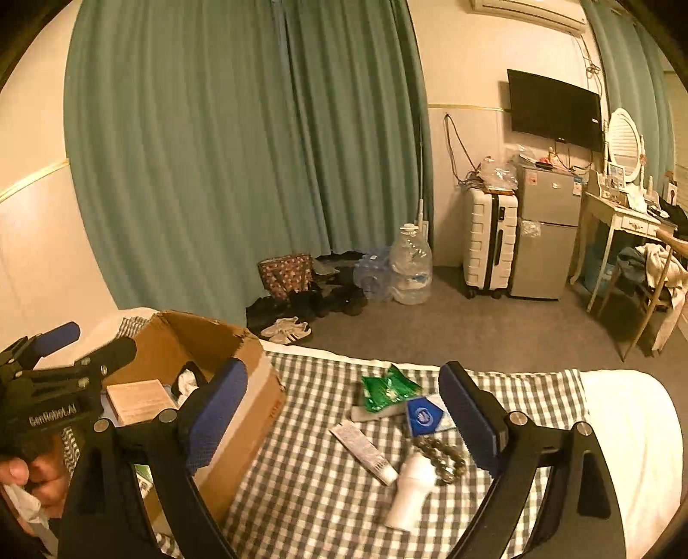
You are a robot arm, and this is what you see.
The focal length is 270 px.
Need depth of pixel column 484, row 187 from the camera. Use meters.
1.21 meters

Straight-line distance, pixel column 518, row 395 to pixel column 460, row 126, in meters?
1.64 meters

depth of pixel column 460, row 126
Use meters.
1.33 meters

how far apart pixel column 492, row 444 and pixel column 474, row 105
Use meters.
1.83 meters

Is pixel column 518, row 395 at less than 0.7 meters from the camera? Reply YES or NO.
YES

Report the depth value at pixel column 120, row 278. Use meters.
0.75 meters

